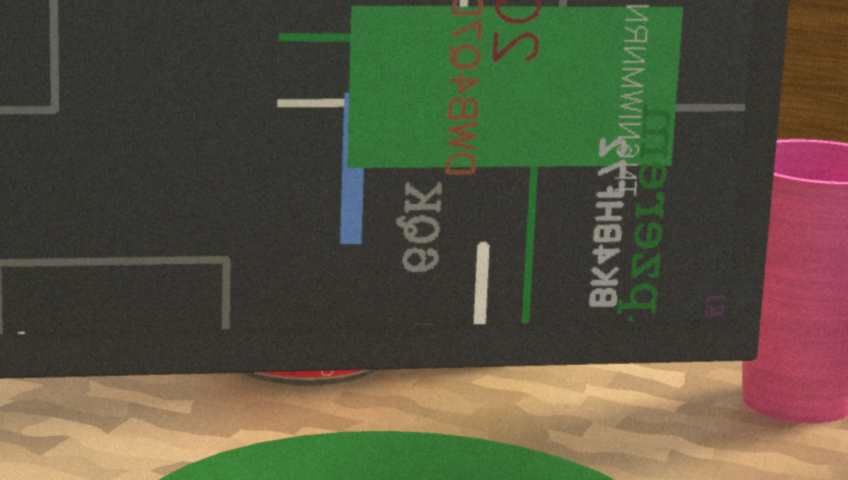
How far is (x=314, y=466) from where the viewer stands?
791 millimetres

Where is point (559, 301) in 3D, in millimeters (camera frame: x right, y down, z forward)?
(33, 15, 539)

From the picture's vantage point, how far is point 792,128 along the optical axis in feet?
6.005

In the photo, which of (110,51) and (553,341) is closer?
(110,51)

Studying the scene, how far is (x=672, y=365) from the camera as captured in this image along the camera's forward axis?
3.091ft

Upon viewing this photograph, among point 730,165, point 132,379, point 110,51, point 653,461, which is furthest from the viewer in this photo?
point 132,379

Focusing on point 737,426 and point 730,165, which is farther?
point 737,426

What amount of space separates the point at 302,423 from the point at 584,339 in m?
0.336

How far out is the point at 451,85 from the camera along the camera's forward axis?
517 mm

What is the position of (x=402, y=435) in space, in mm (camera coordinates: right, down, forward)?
(-8, 72, 810)

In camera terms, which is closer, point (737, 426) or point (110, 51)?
point (110, 51)

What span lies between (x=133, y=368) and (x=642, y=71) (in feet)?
0.464

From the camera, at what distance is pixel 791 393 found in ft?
2.890

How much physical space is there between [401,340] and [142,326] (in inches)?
2.49

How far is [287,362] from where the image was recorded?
53.2cm

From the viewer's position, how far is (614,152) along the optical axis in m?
0.529

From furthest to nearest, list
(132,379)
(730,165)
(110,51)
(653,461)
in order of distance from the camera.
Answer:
(132,379)
(653,461)
(730,165)
(110,51)

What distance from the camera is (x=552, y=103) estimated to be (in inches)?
20.57

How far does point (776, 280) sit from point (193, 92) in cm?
41.1

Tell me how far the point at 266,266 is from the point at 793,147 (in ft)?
1.402

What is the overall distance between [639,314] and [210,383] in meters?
0.387

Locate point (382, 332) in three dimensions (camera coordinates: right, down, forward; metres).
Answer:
(-0.010, 0.023, 0.534)

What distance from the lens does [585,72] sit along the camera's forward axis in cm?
52.2
